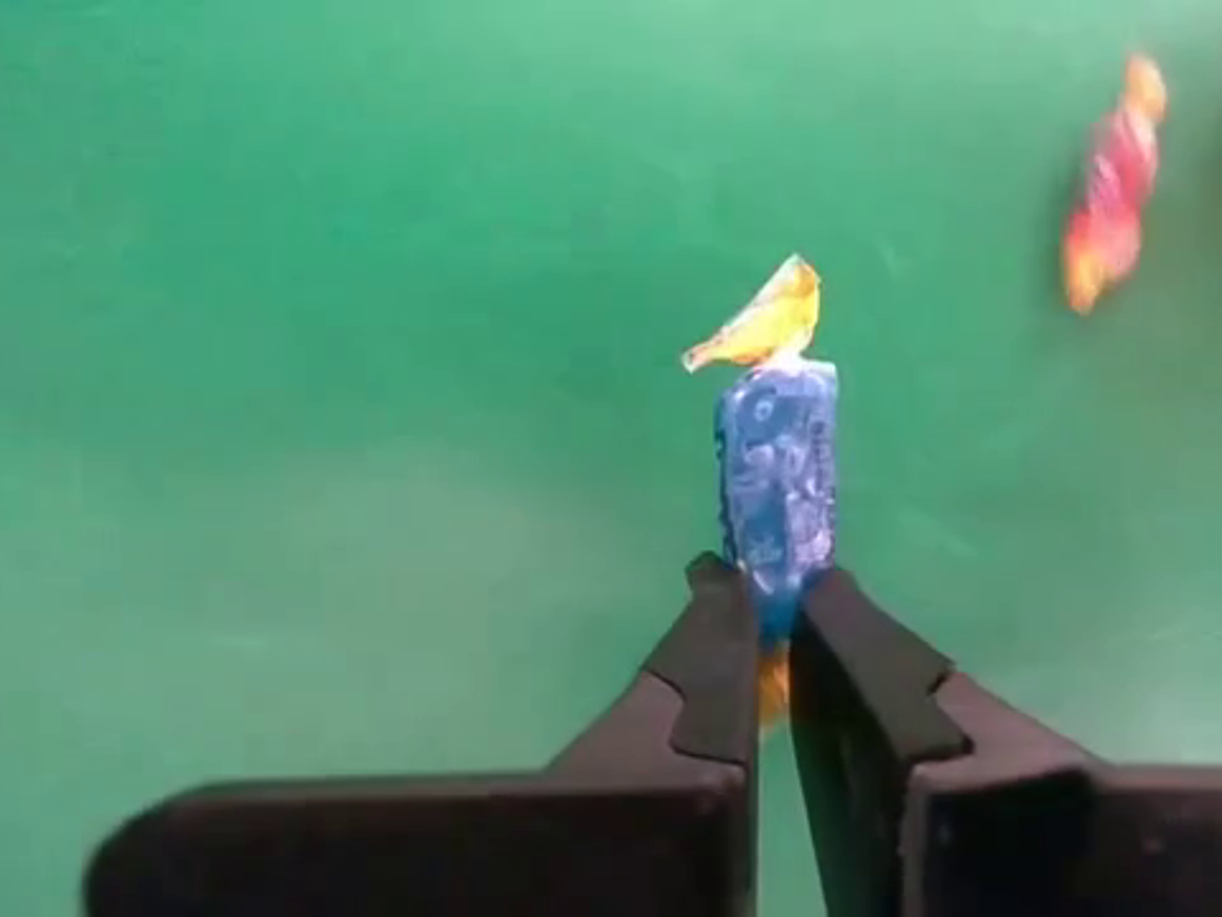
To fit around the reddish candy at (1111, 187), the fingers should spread 1.6 centimeters.
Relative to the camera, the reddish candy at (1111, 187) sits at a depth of 18.6 centimeters.
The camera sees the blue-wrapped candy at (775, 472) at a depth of 9.9 centimeters.
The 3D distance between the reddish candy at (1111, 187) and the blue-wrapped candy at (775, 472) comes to 13.6 centimeters.
